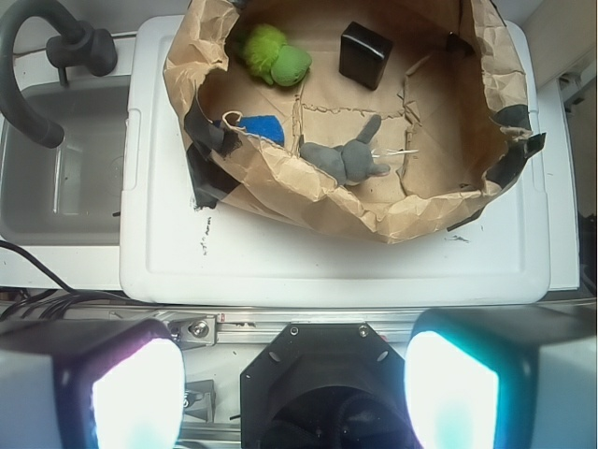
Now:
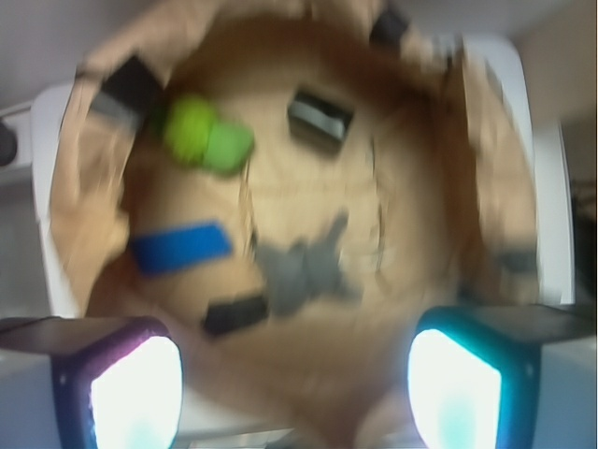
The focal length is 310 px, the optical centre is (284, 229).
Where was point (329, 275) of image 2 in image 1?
[361, 164]
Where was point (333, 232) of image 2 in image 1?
[367, 133]
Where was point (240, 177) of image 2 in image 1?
[296, 94]
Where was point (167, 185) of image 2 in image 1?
[237, 95]
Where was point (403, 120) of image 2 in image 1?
[429, 68]
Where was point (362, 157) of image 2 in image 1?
[394, 94]
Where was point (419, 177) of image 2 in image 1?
[440, 112]
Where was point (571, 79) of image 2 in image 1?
[562, 40]
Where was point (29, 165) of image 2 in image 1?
[128, 74]
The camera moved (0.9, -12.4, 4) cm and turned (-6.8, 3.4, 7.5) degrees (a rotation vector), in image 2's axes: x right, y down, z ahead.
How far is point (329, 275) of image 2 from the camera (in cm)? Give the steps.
Same point in image 1: (361, 164)
Lens distortion: small
Without the rotation = (361, 164) rotated by (6.8, -3.4, -7.5) degrees = (332, 117)
Parallax in y = 117 - 275 = -158 px
Pixels from centre = 117 - 229 = -112 px
Depth = (focal length * move down - pixels from centre * move ahead) / parallax = (310 * (-12.4) - (-112) * 4) / (-158) = (-3844 - (-448)) / (-158) = -3396 / (-158) = 21.5 cm
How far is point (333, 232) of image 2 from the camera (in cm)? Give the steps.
Same point in image 1: (367, 133)
Lens distortion: small
Without the rotation = (367, 133) rotated by (6.8, -3.4, -7.5) degrees = (335, 83)
Parallax in y = 83 - 232 = -149 px
Pixels from centre = 83 - 229 = -146 px
Depth = (focal length * move down - pixels from centre * move ahead) / parallax = (310 * (-12.4) - (-146) * 4) / (-149) = (-3844 - (-584)) / (-149) = -3260 / (-149) = 21.9 cm
